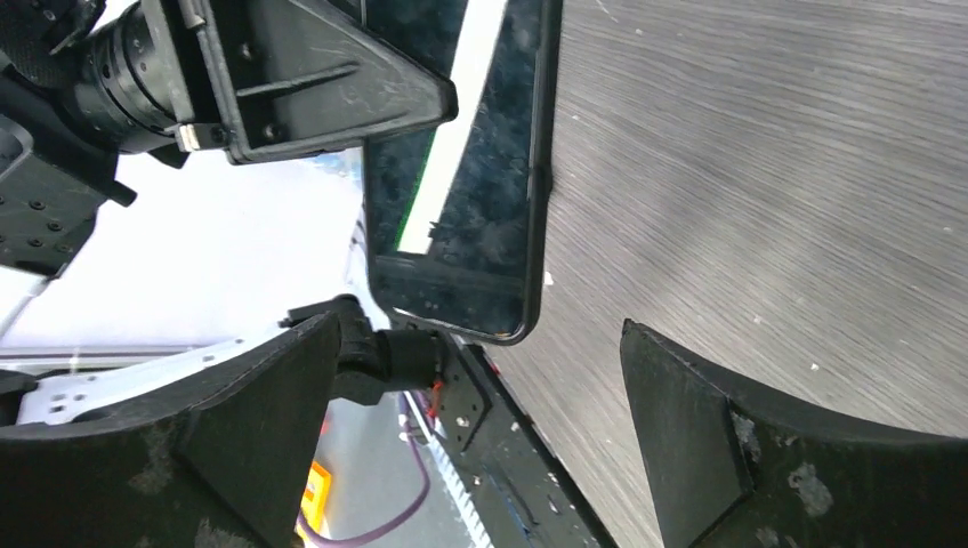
the phone seen at <480, 170> less than 2.9 cm from the end effector fingertips
No.
